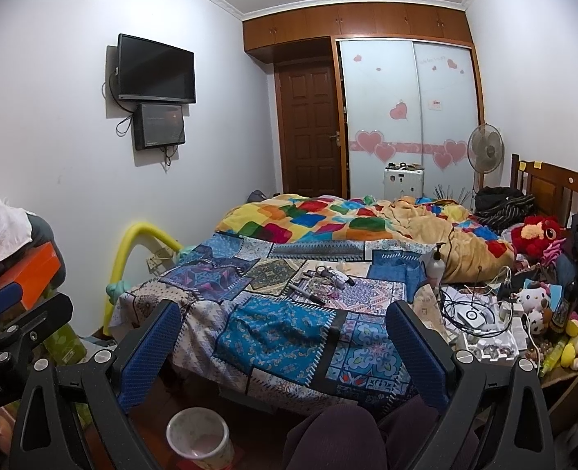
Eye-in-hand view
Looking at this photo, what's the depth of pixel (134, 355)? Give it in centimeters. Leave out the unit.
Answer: 7.7
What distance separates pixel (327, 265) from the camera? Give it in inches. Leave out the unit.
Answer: 33.1
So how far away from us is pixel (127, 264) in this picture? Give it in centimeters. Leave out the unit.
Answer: 123.7
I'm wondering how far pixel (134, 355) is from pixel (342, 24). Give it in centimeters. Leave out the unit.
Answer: 289.0
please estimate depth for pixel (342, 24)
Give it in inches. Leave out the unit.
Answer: 73.4
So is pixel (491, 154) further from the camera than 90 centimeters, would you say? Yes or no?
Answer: yes
